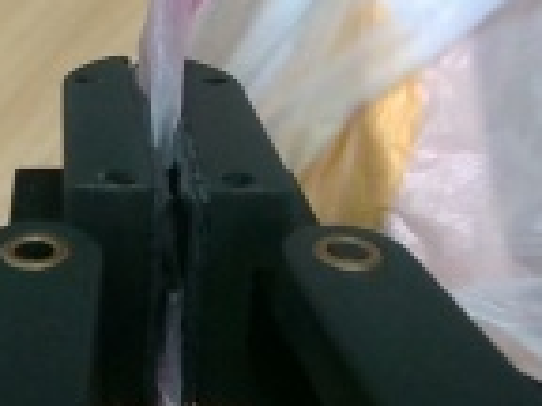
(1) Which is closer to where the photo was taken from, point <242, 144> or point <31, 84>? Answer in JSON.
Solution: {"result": "point <242, 144>"}
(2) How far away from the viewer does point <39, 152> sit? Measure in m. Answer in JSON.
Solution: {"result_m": 0.354}
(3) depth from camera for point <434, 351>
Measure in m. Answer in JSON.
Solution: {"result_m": 0.069}
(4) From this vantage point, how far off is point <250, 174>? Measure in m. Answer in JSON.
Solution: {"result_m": 0.091}
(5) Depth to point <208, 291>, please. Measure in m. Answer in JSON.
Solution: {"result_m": 0.088}
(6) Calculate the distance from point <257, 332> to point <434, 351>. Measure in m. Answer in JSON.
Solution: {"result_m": 0.023}
